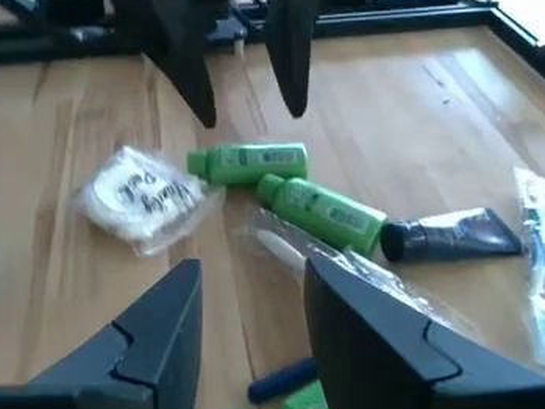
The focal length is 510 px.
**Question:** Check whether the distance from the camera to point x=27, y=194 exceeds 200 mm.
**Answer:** yes

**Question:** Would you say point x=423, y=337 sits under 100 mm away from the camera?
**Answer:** yes

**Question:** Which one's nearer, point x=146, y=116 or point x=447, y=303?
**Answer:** Point x=447, y=303, by the look of it.

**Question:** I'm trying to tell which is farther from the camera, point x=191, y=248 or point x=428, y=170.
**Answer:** Point x=428, y=170.

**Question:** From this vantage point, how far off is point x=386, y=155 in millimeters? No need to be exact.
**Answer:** 456 mm or so.

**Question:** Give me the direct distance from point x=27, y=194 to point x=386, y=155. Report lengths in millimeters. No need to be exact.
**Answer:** 309 mm or so.

